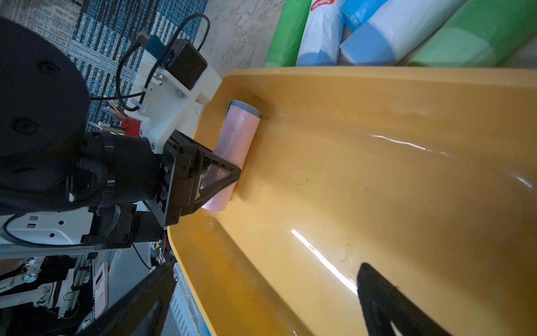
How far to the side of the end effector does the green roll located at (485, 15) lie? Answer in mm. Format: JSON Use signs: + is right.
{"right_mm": 142}
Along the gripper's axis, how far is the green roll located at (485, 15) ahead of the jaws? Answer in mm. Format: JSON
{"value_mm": 88}
